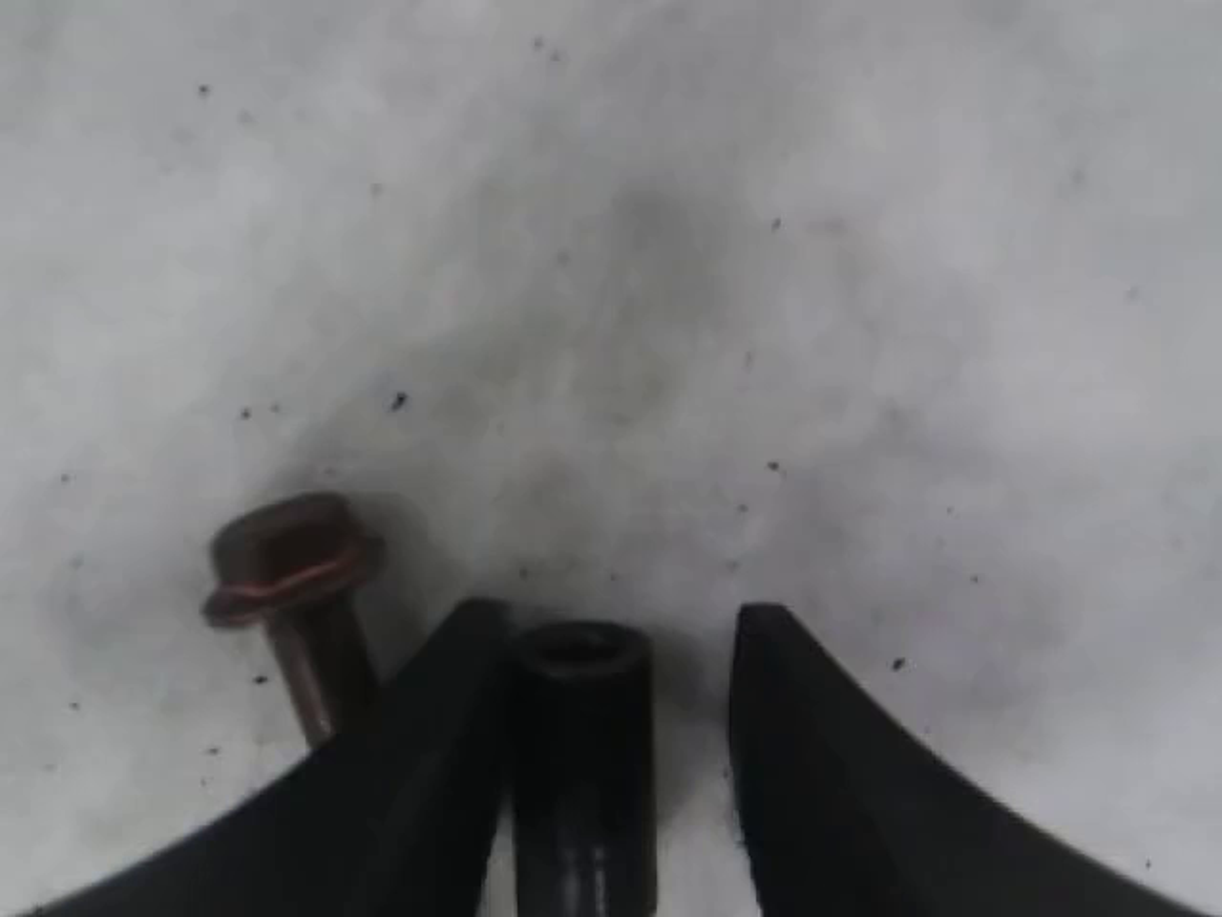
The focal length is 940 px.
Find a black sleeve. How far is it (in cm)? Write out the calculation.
Pixel: (583, 767)
Edge pixels: (510, 768), (653, 768)
Size in pixels = 653 - 510 = 143 px
True size ~ 1.7 cm
Depth = focal length * true size / size in pixels = 940 * 1.7 / 143 = 11.2 cm
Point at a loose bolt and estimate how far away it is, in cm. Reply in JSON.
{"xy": [296, 583], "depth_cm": 10.5}
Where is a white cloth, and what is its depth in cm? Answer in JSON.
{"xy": [764, 230], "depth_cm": 12.0}
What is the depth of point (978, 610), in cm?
12.9
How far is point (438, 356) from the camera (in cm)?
11.6
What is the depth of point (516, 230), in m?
0.116
